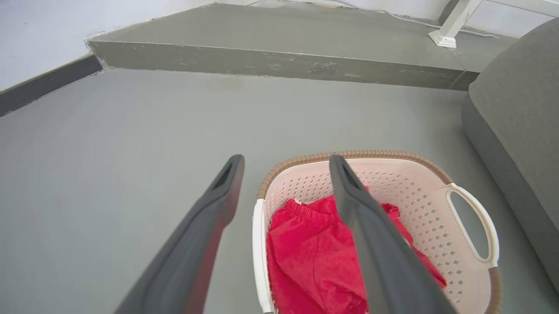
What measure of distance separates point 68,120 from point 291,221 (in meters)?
0.512

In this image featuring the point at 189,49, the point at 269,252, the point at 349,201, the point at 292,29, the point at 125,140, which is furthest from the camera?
the point at 292,29

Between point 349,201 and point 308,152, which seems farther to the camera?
point 308,152

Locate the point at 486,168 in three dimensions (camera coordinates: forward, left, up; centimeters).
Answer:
(48.4, -49.4, -4.6)

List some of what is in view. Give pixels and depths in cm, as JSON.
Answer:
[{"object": "raised grey step", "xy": [279, 65], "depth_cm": 55.1}]

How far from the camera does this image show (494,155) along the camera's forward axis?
423 mm

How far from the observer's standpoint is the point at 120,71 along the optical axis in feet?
1.732

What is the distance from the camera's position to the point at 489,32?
80.5 centimetres

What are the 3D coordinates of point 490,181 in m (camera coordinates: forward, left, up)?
(0.464, -0.486, -0.074)

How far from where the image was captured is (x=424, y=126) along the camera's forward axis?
0.544 metres

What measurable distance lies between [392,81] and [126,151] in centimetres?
69.2

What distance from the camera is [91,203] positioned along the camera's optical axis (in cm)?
35.0

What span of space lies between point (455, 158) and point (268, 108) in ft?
1.522

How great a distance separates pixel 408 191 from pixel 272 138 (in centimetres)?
27.5

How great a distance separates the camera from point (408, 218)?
354mm

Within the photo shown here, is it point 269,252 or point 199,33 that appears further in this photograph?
point 199,33

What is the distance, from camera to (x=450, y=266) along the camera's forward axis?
11.01 inches

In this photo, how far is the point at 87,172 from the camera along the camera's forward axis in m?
0.377
